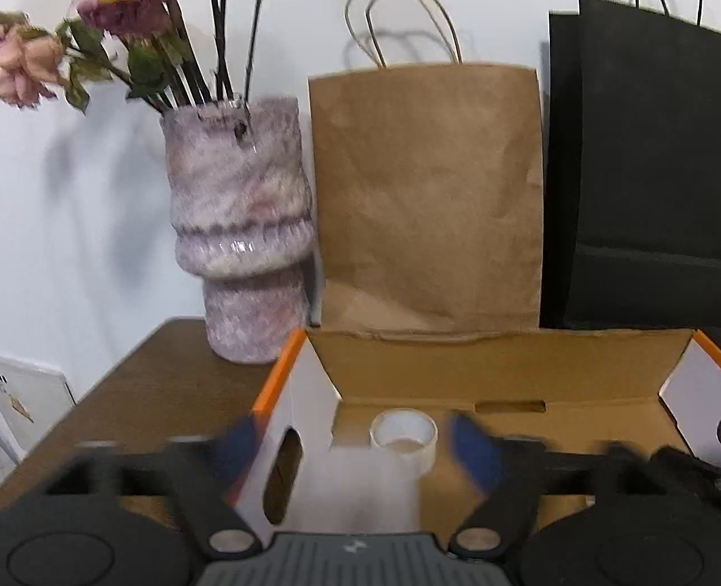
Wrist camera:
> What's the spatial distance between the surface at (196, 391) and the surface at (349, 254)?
18.9 cm.
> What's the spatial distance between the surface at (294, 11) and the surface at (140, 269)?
37.8 cm.
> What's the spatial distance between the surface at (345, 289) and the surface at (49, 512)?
35.7 cm.
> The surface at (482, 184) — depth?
32.9 cm.
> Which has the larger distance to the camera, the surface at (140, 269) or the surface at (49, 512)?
The surface at (140, 269).
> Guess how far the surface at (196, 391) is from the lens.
35.3 cm.
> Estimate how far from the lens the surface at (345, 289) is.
40.5 cm.
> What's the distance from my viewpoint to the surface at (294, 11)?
35.4 cm.
